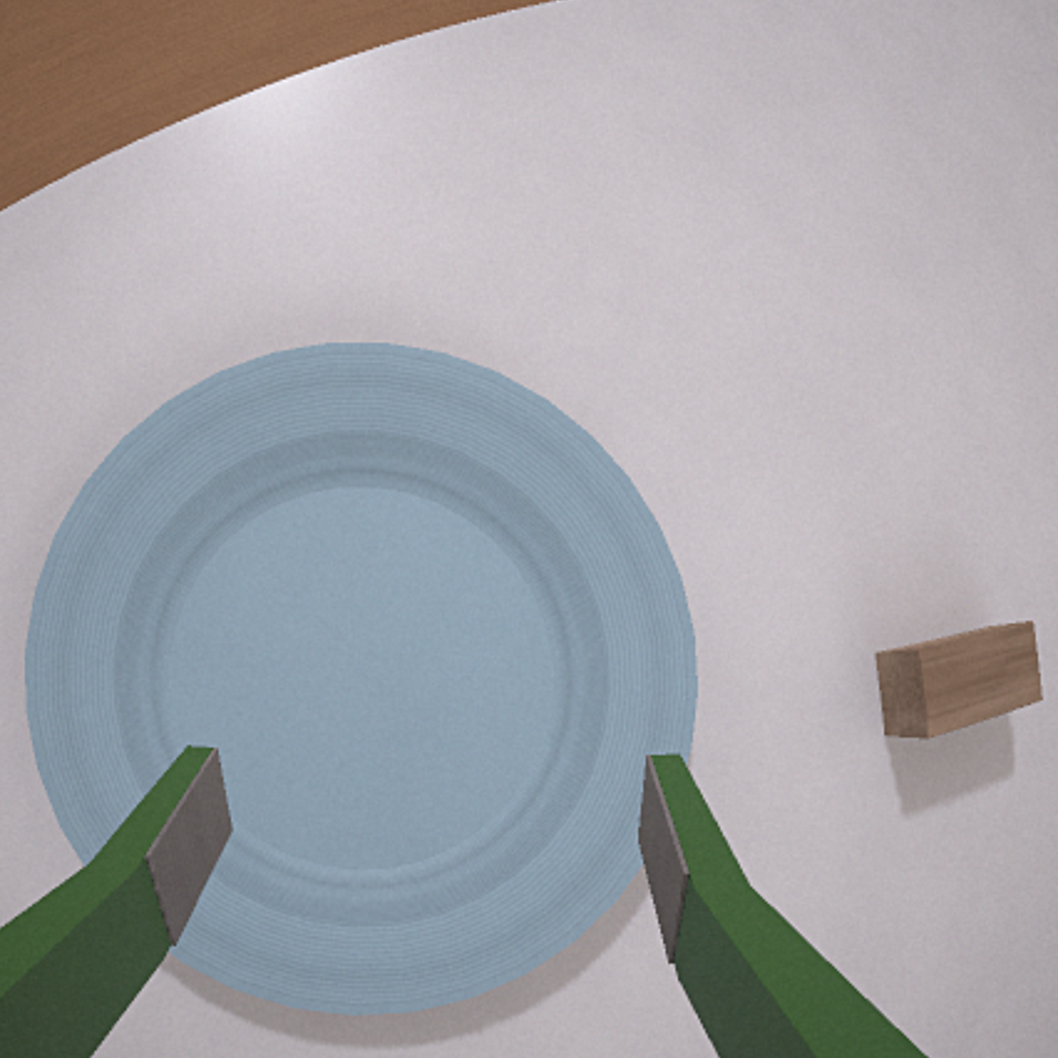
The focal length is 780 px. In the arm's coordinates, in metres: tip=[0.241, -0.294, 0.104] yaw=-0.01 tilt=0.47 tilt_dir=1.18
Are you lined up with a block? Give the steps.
Block: at (957, 679)
Where the gripper would land: (390, 734)
Gap right in the image ≈ 0.195 m
Gap up in the image ≈ 0.010 m
Image right, in the arm's axes = (cos(yaw), sin(yaw)) = (cos(-0.01), sin(-0.01)) = (1.000, -0.010)
Image up, in the arm's axes = (-sin(yaw), cos(yaw)) = (0.010, 1.000)
Move = gap right × image right + gap up × image up = 0.195 × (1.000, -0.010) + 0.010 × (0.010, 1.000) = (0.195, 0.008) m
New position = tip + move = (0.241, -0.294) + (0.195, 0.008) = (0.436, -0.286) m
Distance to move = √(0.195² + 0.008²) = 0.195 m
Lined up (within 0.02 m)? 0.195 ≥ 0.02, so no
